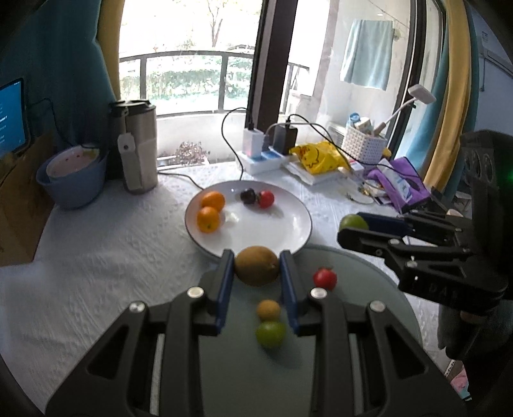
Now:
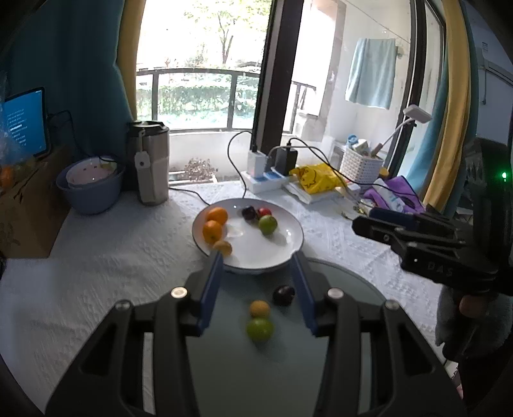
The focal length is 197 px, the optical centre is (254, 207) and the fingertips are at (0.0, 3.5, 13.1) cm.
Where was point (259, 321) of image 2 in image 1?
[269, 326]
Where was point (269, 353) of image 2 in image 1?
[281, 360]
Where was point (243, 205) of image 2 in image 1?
[241, 188]
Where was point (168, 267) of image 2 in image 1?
[159, 264]
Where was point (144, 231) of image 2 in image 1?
[132, 223]
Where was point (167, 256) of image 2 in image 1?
[157, 251]
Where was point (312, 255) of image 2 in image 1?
[320, 242]
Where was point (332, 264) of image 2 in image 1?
[342, 252]
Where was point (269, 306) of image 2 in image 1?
[279, 306]
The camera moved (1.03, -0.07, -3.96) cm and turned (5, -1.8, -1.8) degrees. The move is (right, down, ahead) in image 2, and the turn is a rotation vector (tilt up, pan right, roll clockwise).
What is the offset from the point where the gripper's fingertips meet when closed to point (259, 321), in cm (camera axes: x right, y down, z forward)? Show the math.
In image 1: (269, 326)
Lens distortion: noticeable, but triangulation still works here
Without the rotation = (269, 326) rotated by (-5, 1.8, 1.8) degrees = (272, 352)
Parallax in y = 352 - 321 = 31 px
Pixels from centre = 352 - 207 = 145 px
Depth = (focal length · move down - pixels from centre · move ahead) / parallax = (197 · (-0.07) - 145 · (-3.96)) / 31 = (-13.79 - (-574.2)) / 31 = 560.41 / 31 = 18.1 cm
Right of the camera ≈ 0.4 cm
Down from the camera ≈ 12.0 cm
From the fingertips = (right, down, depth) - fingertips = (0.4, 12.0, 18.1) - (0.0, 3.5, 13.1) = (0.4, 8.5, 5.0) cm
Between the fingers? no
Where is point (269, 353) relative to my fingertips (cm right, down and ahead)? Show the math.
In image 1: (281, 360)
Lens distortion: too large to triangulate
Depth by eye ≈ 17.5 cm
Right of the camera ≈ 1.6 cm
Down from the camera ≈ 16.4 cm
From the fingertips = (right, down, depth) - fingertips = (1.6, 16.4, 17.5) - (0.0, 3.5, 13.1) = (1.6, 12.9, 4.4) cm
Between the fingers? no
